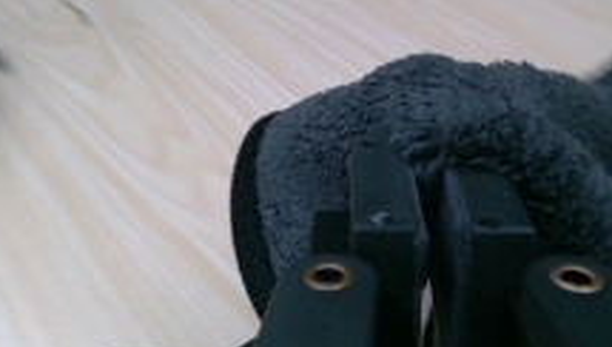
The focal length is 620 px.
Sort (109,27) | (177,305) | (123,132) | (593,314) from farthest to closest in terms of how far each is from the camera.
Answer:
1. (109,27)
2. (123,132)
3. (177,305)
4. (593,314)

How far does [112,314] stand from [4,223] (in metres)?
0.08

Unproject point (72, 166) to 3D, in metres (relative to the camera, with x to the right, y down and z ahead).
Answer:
(-0.116, -0.004, 0.320)

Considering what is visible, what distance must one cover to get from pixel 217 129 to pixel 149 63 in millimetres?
76

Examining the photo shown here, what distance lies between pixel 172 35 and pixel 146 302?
186mm

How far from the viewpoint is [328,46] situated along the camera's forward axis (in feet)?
1.19

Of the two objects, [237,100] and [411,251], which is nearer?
[411,251]

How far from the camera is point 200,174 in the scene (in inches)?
12.04

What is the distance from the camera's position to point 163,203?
29.7cm

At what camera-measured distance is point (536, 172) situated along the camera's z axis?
9.3cm

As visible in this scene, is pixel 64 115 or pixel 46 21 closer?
pixel 64 115

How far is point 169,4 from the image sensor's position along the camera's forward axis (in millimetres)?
411

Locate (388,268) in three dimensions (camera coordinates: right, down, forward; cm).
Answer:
(1.0, 1.1, 7.5)

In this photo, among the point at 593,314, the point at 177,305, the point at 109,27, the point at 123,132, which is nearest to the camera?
the point at 593,314

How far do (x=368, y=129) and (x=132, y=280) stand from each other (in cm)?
18.9

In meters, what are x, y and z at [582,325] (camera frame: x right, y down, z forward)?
(0.027, 0.015, 0.060)

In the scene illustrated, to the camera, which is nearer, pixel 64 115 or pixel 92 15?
pixel 64 115

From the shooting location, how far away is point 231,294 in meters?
0.26

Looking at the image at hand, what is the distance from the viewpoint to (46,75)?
37.3 cm

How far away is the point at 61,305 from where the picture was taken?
266 millimetres

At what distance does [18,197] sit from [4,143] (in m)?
0.04

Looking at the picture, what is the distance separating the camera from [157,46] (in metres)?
0.38

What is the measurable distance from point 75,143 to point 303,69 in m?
0.13
